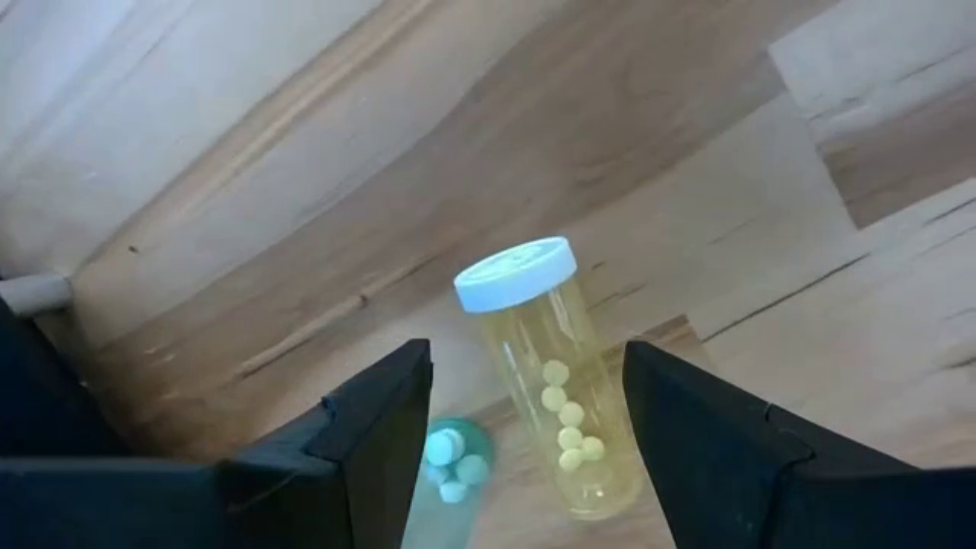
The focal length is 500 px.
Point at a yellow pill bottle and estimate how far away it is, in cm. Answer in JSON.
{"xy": [516, 288], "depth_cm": 10.9}
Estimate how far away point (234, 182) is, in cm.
14.0
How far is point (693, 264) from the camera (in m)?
0.120
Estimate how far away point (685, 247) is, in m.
0.119
